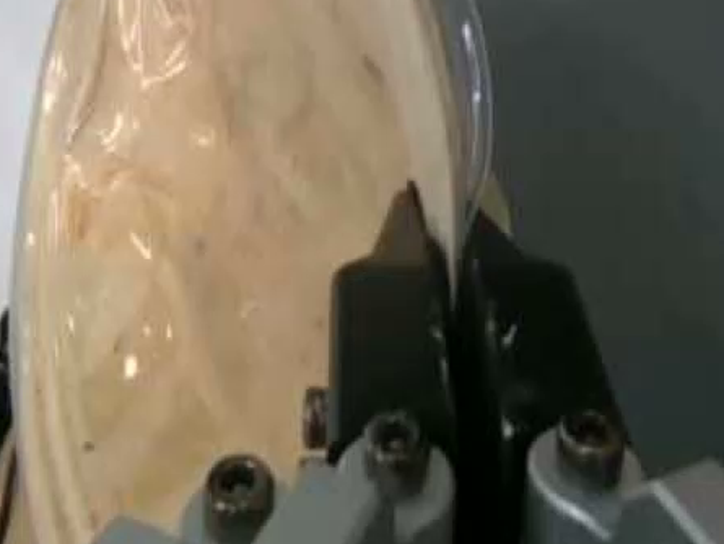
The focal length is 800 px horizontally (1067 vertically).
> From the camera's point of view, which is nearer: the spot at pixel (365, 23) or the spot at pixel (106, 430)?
spot at pixel (365, 23)
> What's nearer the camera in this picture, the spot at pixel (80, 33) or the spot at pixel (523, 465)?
spot at pixel (523, 465)
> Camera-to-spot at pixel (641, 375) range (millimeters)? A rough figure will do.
165
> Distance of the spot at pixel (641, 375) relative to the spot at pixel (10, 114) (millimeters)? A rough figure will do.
609
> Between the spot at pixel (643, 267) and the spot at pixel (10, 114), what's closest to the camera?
spot at pixel (643, 267)
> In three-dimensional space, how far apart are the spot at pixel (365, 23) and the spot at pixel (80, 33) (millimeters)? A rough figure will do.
100
